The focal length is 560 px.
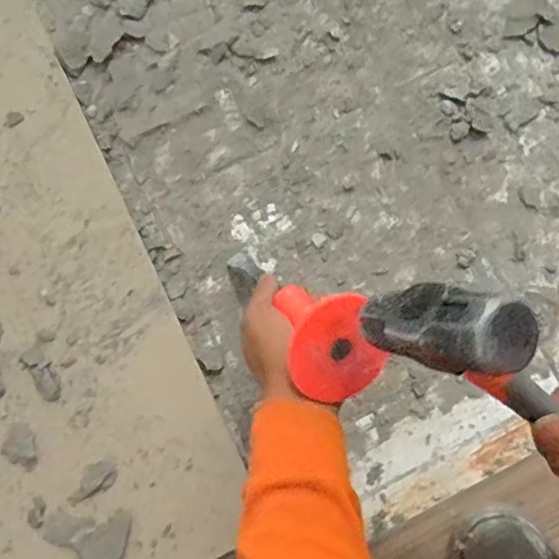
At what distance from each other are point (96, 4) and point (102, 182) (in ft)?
0.708

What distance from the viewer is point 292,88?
62.6cm

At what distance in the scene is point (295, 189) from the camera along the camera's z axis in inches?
23.84

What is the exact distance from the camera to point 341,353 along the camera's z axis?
385mm

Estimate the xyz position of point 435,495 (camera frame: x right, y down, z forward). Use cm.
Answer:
(15.5, 21.5, 55.4)

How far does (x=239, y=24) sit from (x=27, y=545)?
0.585 m

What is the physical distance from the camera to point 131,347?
21.96 inches

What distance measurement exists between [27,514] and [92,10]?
0.541m

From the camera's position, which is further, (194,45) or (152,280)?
(194,45)

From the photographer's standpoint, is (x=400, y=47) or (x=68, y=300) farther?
(x=400, y=47)

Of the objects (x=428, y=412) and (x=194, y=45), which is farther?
(x=194, y=45)

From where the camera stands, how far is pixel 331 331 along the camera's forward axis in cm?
37.9

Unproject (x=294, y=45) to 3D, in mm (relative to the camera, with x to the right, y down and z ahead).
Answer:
(17, -267, 634)

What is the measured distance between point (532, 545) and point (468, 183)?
0.359 m

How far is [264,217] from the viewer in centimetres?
60.2

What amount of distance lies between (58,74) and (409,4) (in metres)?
0.406

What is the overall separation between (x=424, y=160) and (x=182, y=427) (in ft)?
1.247

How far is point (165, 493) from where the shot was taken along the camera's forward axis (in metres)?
0.535

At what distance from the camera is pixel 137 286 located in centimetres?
56.8

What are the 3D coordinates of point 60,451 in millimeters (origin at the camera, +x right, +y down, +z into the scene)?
(-213, 167, 541)

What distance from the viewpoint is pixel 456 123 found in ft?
2.007
